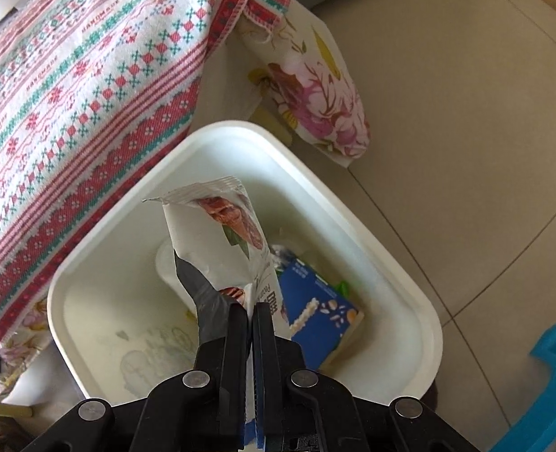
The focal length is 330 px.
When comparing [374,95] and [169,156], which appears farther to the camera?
[374,95]

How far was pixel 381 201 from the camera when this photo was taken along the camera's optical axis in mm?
457

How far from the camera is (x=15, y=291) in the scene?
202mm

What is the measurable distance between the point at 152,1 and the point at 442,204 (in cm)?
43.2

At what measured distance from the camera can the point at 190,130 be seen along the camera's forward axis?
24.0 centimetres

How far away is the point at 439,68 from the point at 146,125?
1.668 ft

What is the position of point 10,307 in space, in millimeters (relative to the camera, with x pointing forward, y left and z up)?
(206, 218, -69)

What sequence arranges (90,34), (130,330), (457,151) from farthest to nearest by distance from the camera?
(457,151) > (130,330) > (90,34)

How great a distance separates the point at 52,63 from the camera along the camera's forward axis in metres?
0.21

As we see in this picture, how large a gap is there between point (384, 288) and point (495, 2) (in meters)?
0.75

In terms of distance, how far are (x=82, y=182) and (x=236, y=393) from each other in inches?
7.52

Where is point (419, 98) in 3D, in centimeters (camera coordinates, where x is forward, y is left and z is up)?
(48.0, -23.2, 20.3)

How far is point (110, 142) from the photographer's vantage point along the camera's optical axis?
0.639 ft

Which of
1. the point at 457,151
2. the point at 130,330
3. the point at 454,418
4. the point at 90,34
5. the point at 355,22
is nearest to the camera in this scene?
the point at 90,34

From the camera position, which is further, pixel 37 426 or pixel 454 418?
pixel 37 426

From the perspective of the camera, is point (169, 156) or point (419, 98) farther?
point (419, 98)

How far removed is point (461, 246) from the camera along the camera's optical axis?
1.398 feet

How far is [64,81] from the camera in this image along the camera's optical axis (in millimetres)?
199

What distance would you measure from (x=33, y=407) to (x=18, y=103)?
0.62 meters

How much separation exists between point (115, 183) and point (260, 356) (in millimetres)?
188

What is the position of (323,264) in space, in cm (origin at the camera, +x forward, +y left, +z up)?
(33.6, -4.6, -3.8)

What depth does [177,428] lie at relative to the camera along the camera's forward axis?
5.0cm

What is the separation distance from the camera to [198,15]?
0.580 ft
